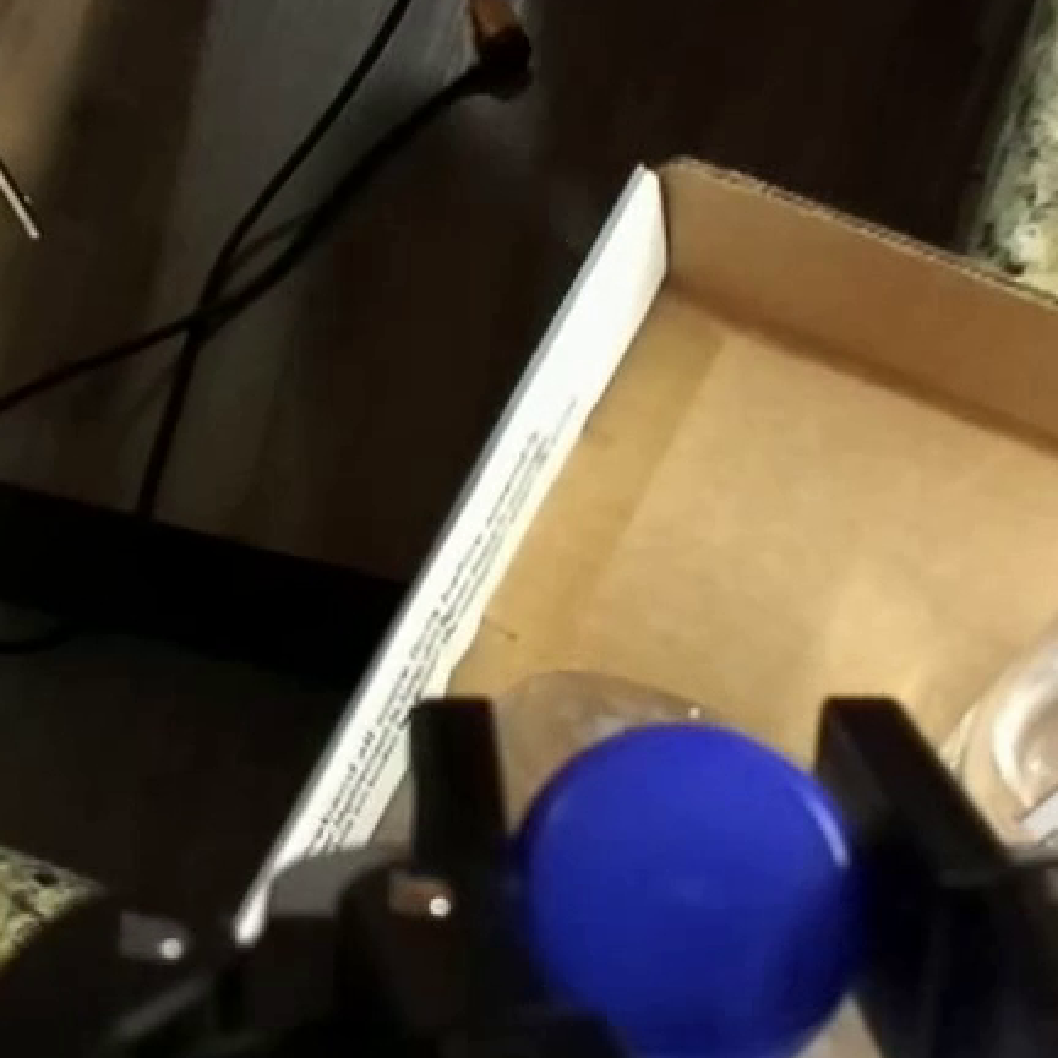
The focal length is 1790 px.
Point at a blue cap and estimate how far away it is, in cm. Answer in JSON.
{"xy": [686, 865], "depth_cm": 15.1}
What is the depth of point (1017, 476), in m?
0.345
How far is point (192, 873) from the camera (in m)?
1.230
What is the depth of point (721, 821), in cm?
15.3
